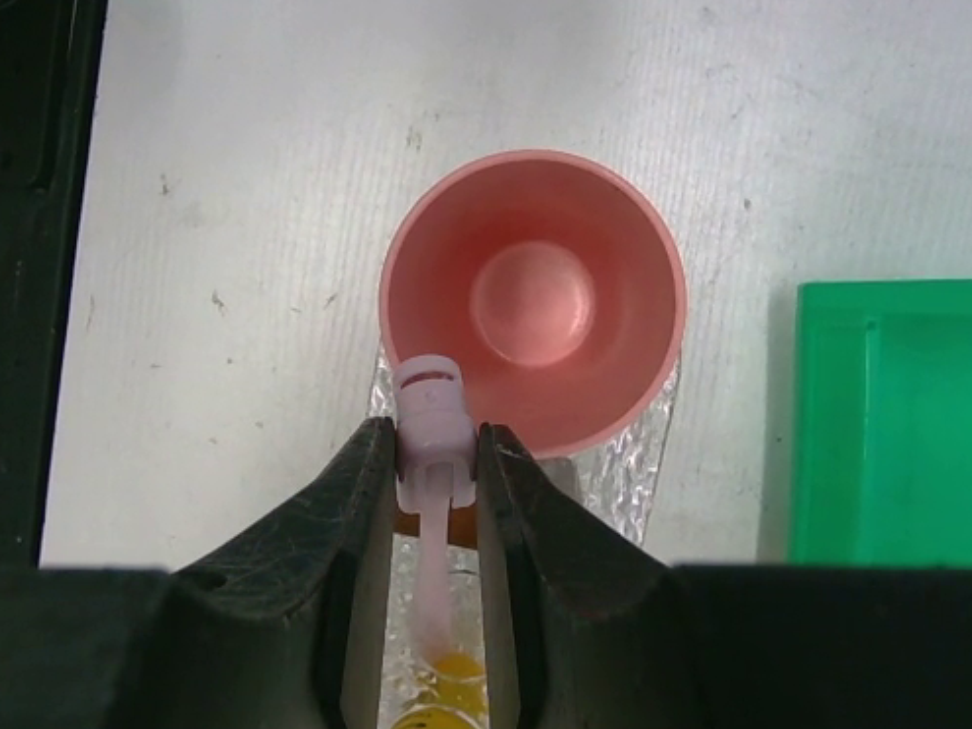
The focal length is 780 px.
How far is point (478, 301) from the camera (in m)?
0.30
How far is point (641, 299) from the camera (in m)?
0.23
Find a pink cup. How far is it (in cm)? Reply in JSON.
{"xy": [535, 272], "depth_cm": 29.9}
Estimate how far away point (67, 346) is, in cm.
33.1
